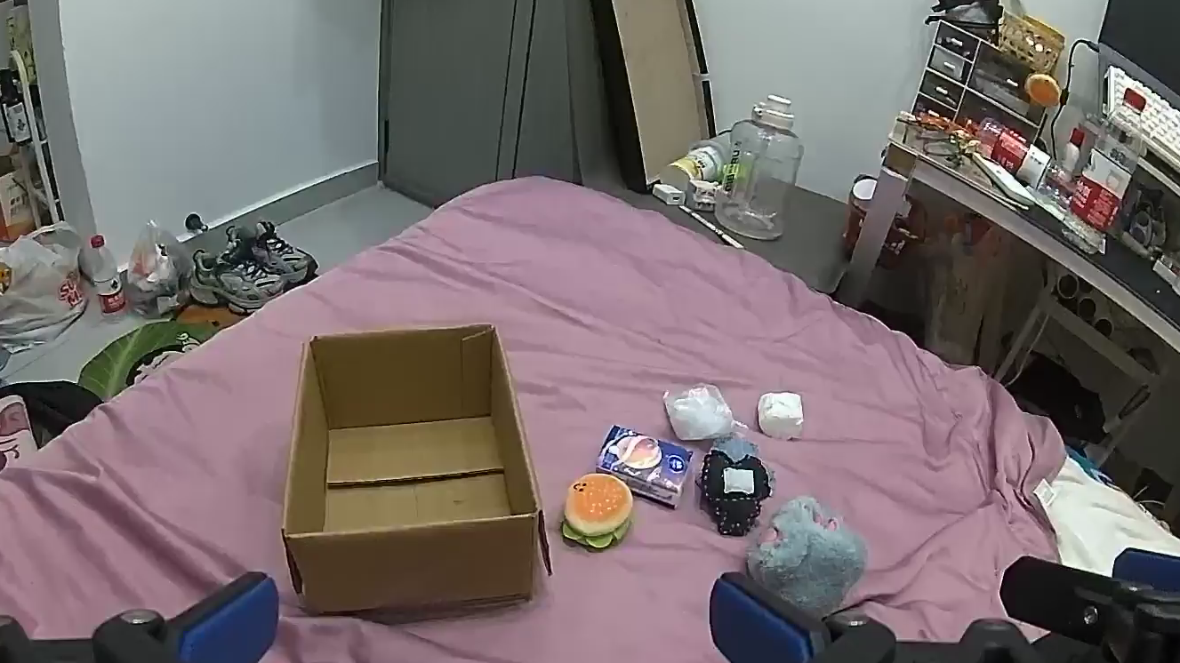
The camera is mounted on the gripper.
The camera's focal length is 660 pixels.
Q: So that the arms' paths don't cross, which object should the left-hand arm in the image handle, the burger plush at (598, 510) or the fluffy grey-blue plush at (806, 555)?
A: the burger plush
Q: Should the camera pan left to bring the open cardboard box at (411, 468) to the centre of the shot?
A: yes
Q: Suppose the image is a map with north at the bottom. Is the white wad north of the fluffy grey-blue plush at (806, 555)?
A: no
